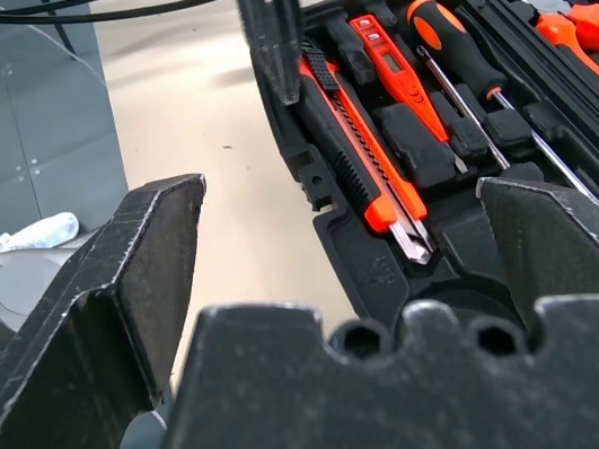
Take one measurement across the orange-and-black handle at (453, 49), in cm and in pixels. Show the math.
Real size ≈ 2.1 cm
Edges: (440, 60), (470, 36)
Size in pixels = √((470 - 440)² + (60 - 36)²) = 38 px
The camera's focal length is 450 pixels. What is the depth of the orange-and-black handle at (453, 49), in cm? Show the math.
Depth = focal length · real size / size in pixels = 450 · 2.1 / 38 = 24.9 cm
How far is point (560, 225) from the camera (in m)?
0.073
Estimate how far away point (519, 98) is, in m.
0.239
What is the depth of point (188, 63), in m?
0.298
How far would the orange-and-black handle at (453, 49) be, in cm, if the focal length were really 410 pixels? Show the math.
Depth = focal length · real size / size in pixels = 410 · 2.1 / 38 = 22.7 cm
